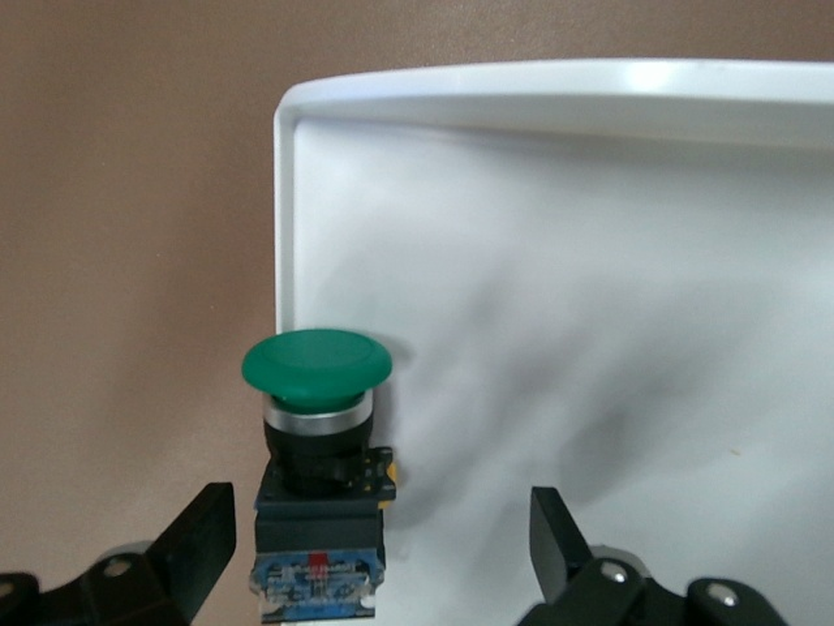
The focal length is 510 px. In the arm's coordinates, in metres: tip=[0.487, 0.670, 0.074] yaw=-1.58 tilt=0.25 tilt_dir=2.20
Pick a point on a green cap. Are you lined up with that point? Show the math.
Green cap: at (317, 371)
Going straight down, the gripper lands at: (387, 498)
Offset right in the image: about -0.010 m
Offset up in the image: about 0.053 m
Image right, in the arm's axes = (cos(yaw), sin(yaw)) = (cos(-1.58), sin(-1.58)) = (-0.009, -1.000)
Image up, in the arm's axes = (-sin(yaw), cos(yaw)) = (1.000, -0.009)
Move = offset right * image right + offset up * image up = -0.010 * (-0.009, -1.000) + 0.053 * (1.000, -0.009) = (0.053, 0.010) m
Target = tip + move = (0.487, 0.670) + (0.053, 0.010) = (0.540, 0.680) m
Length of the move = sqrt(0.053^2 + 0.010^2) = 0.054 m
Lined up (within 0.02 m)? 0.054 >= 0.02, so no
